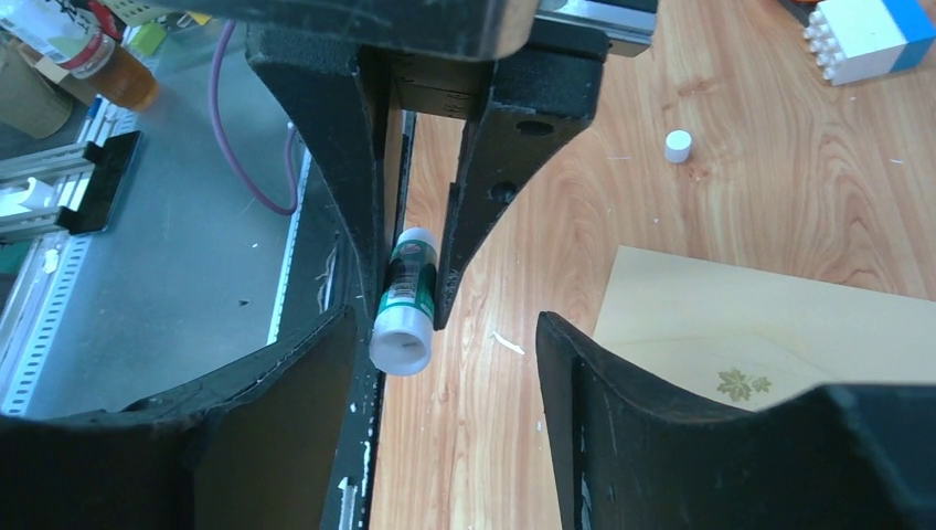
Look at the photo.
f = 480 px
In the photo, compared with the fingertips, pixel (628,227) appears higher.
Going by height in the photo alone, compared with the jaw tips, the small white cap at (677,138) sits higher.
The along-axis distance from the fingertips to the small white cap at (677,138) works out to 0.253 m.
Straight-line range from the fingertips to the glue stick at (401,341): 0.015 m.
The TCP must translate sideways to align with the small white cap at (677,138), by 0.185 m right.
